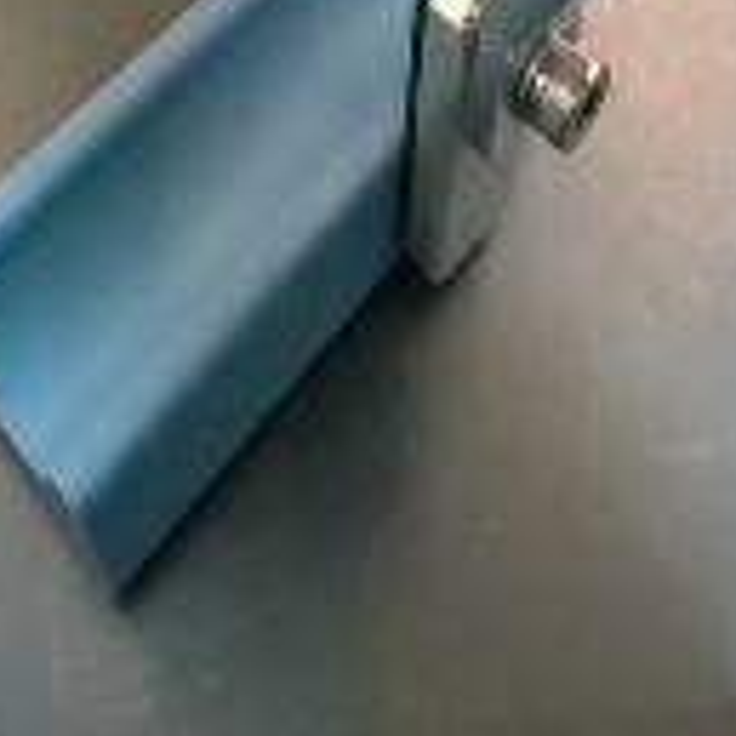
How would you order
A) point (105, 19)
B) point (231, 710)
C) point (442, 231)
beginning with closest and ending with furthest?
point (231, 710), point (442, 231), point (105, 19)

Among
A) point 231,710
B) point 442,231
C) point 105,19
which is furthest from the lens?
point 105,19

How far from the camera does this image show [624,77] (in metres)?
0.16

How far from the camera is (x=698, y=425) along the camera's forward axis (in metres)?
0.14

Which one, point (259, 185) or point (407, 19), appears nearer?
point (259, 185)

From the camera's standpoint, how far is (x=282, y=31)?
0.476 ft

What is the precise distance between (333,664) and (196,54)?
7.1 cm

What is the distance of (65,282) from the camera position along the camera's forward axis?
0.406ft

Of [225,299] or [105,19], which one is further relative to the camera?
[105,19]

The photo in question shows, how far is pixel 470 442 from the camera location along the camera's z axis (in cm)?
13.5

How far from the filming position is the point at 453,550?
128mm

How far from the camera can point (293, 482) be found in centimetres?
13.0

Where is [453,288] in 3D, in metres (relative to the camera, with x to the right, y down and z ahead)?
(0.014, -0.010, 0.144)

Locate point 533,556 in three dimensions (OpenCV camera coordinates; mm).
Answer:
(23, 20, 129)

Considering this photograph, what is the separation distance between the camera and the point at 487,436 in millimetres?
135

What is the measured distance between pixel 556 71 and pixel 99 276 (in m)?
0.07

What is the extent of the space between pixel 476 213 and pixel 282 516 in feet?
0.15

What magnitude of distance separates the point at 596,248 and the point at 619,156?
0.052 ft

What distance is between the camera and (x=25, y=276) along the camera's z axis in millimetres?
122

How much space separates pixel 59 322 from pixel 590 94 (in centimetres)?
7.8

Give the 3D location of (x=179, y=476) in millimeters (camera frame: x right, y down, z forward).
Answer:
(-26, 11, 124)

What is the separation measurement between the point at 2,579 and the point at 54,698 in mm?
15

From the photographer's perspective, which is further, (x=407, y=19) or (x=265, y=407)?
(x=407, y=19)
